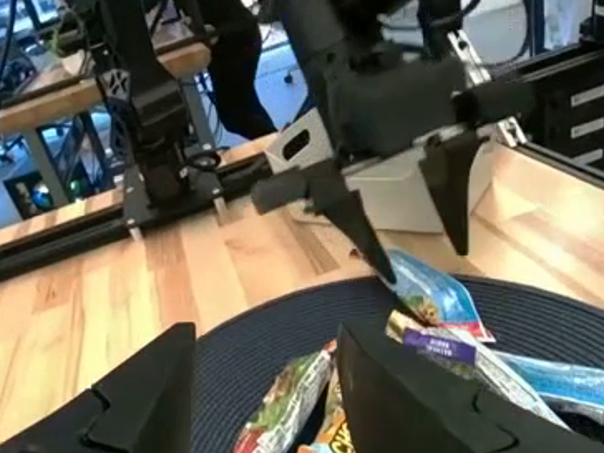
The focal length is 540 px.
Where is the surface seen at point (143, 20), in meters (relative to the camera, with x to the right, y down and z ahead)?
(-0.165, -0.214, 0.550)

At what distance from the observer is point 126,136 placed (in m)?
0.603

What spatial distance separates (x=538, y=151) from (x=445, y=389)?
568 millimetres

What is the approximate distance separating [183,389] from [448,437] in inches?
1.60

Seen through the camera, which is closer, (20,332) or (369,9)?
(369,9)

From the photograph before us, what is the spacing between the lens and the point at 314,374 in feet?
1.119

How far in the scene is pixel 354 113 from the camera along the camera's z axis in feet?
1.050

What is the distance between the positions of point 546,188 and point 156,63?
0.406m

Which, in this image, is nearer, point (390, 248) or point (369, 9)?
point (369, 9)

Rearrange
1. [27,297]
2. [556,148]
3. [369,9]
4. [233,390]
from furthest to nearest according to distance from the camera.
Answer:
[556,148] > [27,297] > [233,390] > [369,9]

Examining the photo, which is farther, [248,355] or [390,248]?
[390,248]

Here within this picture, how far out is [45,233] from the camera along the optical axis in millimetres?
658

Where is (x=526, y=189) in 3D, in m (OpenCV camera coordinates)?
(0.203, -0.033, 0.532)

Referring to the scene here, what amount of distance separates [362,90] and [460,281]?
18.8 centimetres

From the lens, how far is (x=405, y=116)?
0.310m

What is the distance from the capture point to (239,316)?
45.0 cm

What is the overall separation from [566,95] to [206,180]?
0.461m

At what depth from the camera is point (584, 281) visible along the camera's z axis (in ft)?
1.331

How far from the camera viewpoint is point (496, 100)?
1.161 ft

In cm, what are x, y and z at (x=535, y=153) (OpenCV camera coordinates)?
(23.3, -7.3, 59.1)

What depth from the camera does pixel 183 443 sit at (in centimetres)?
8.7

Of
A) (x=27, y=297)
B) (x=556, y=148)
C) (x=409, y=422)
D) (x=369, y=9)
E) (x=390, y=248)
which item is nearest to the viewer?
(x=409, y=422)

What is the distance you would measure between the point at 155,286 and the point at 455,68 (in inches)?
13.75
